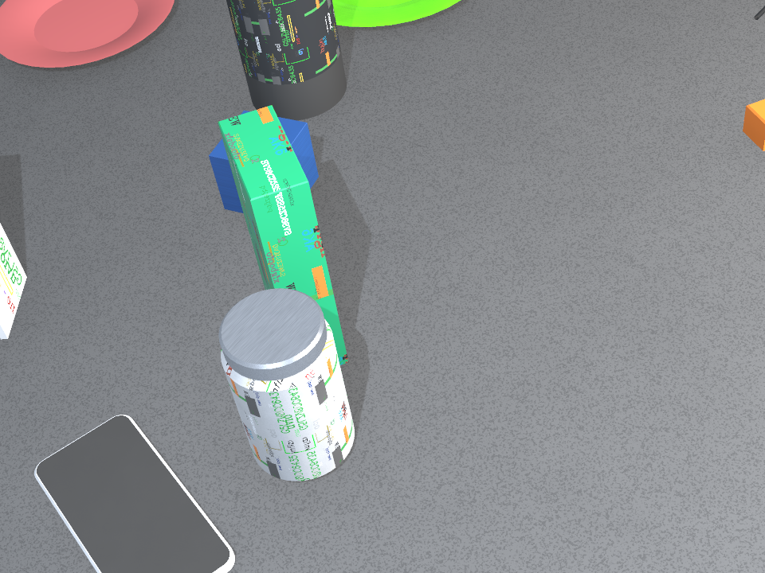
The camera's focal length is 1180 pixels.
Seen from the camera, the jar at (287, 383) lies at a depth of 70.4 cm.
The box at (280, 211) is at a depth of 72.6 cm.
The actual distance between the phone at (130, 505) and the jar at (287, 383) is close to 15.5 cm.
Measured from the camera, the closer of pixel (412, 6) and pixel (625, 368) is pixel (625, 368).
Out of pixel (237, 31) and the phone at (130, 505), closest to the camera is the phone at (130, 505).
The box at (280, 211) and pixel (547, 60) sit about 42.3 cm from each other.
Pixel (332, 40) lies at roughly 101.3 cm from the camera.
